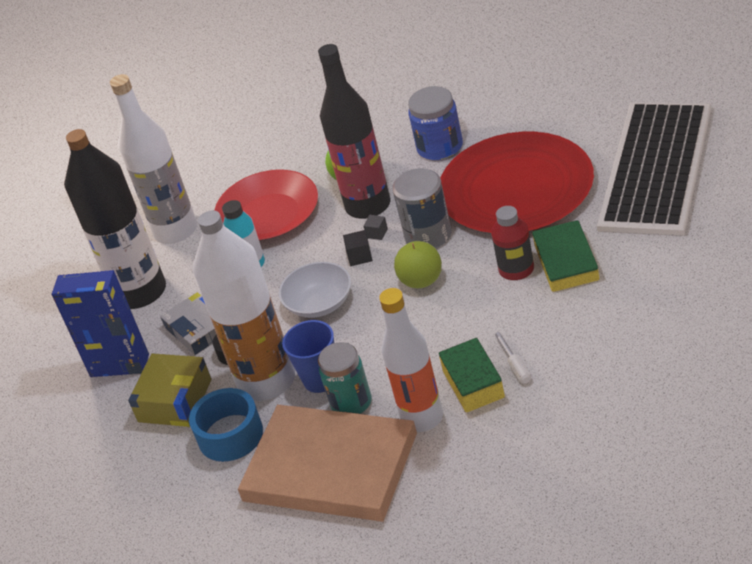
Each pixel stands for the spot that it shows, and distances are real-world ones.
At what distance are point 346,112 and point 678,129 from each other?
0.534m

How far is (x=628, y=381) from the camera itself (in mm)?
2071

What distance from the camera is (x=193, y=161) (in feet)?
8.610

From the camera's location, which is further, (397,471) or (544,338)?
(544,338)

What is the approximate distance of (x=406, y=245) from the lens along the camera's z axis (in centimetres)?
226.4

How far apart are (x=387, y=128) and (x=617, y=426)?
0.786m

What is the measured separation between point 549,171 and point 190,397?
68.4 centimetres

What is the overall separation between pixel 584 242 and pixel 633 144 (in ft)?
0.805

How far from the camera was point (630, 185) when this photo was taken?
91.91 inches

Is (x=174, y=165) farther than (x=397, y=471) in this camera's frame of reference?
Yes

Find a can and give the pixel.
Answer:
(422,207)

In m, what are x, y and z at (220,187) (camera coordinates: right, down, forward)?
(-0.260, -0.158, 2.556)

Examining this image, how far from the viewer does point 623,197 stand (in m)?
2.317

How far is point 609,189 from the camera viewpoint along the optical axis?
2342mm

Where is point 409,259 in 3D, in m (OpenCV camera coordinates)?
(0.049, -0.033, 2.242)

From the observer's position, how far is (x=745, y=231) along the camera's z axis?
2237 mm

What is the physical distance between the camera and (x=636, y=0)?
2717 millimetres

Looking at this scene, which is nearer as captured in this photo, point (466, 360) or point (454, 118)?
point (466, 360)

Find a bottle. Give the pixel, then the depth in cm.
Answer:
(512,245), 220.9 cm
